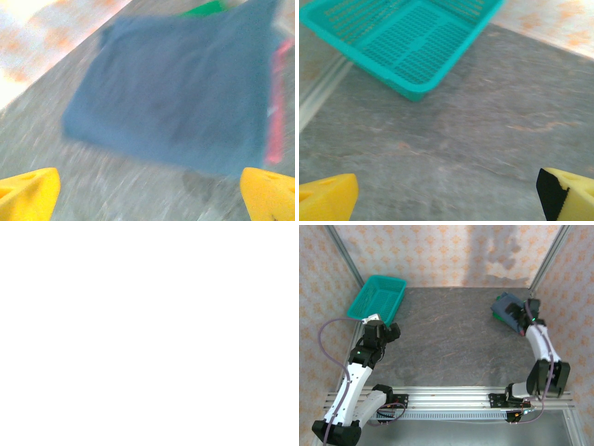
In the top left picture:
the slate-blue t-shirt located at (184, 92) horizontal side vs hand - Right.
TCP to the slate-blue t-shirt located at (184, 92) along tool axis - 0.12 meters.
